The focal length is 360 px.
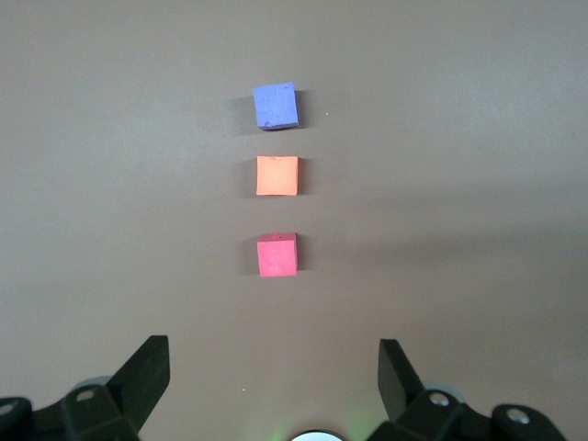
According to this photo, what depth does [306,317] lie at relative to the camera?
652 mm

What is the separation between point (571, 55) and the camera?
563 mm

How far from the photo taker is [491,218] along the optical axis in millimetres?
612

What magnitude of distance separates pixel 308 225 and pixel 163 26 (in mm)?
403

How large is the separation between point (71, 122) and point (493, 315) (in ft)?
2.679

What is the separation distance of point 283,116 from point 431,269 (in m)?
0.367

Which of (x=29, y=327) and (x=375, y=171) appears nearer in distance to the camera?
(x=375, y=171)

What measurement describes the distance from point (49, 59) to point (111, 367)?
1.838ft

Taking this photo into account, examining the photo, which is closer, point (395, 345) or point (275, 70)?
point (395, 345)

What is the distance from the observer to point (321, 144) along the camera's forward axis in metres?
0.598

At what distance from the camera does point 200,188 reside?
616 mm

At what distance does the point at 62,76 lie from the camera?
0.588 metres

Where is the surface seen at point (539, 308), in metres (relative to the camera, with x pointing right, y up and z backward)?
(0.439, -0.151, -0.637)

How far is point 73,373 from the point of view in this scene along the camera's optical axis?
0.684 meters

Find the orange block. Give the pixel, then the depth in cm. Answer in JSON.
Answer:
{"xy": [278, 176], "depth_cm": 55.2}

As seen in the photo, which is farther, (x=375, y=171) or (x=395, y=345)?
(x=375, y=171)

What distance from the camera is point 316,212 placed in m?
0.618

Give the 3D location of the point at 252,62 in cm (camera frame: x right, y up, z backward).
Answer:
(-7.3, 26.3, -57.8)
